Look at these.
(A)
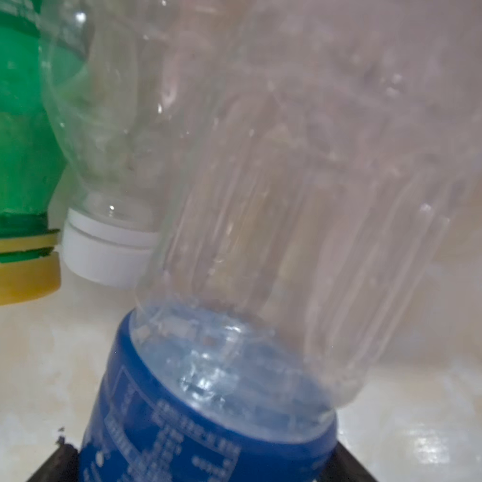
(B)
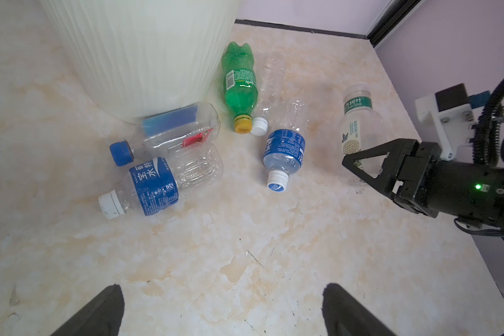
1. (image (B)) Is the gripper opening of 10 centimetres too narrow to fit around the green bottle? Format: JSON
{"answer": false}
